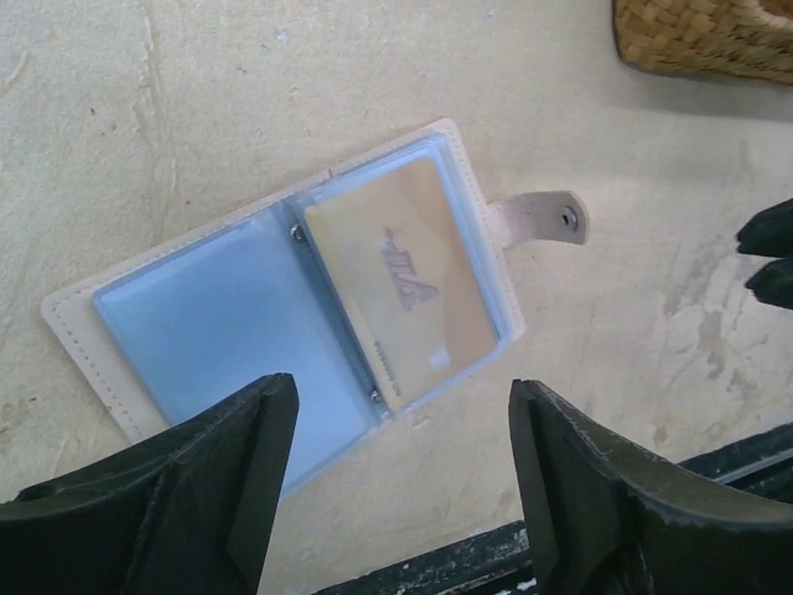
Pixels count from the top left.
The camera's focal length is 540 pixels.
Question: From the camera's view, is my hand to the right of the card holder seen at (280, 291)?
1: Yes 2: No
Answer: 1: Yes

Question: Would driving the gripper straight ahead bring it within 4 cm of the tan card?
1: No 2: Yes
Answer: 2: Yes

